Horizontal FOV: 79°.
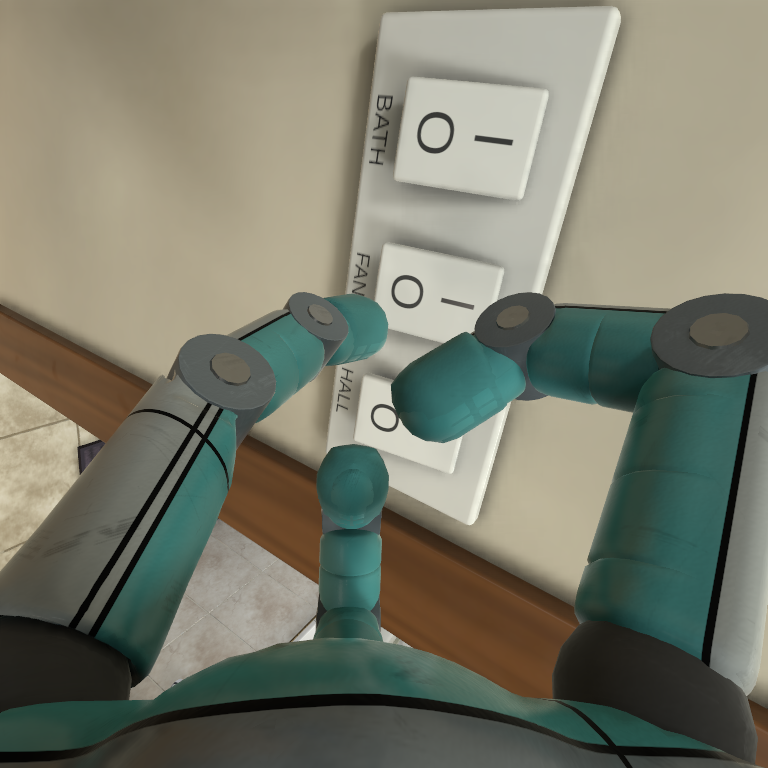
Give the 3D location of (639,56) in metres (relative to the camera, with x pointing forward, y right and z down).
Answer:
(0.152, 0.083, -0.107)

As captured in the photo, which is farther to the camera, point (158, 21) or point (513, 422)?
point (158, 21)

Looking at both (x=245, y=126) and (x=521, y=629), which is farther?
(x=245, y=126)

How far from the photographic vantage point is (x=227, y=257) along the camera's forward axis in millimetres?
276

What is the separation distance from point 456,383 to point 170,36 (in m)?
0.28

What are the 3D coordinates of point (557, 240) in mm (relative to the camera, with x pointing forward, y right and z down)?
(176, 65, -54)

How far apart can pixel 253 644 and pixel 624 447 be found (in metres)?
1.56

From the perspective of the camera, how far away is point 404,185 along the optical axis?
0.20 meters

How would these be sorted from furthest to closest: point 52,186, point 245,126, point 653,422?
point 52,186, point 245,126, point 653,422

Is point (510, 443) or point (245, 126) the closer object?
point (510, 443)

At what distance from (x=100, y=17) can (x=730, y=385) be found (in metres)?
0.38

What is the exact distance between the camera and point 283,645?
3.5 cm

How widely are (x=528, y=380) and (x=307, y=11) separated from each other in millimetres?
213

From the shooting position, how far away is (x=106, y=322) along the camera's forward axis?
0.36 m

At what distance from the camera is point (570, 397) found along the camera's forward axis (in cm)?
8.7

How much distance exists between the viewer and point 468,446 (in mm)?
210

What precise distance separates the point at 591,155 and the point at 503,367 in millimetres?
121

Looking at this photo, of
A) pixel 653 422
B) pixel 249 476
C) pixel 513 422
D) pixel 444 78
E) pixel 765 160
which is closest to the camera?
pixel 653 422

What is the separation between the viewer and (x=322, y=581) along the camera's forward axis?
13.2cm

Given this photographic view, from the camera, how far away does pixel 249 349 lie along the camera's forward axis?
3.48 inches

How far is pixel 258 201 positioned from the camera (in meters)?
0.25

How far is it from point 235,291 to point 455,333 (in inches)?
5.88

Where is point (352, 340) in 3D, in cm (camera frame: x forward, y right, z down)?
(11.8, -0.8, -1.1)
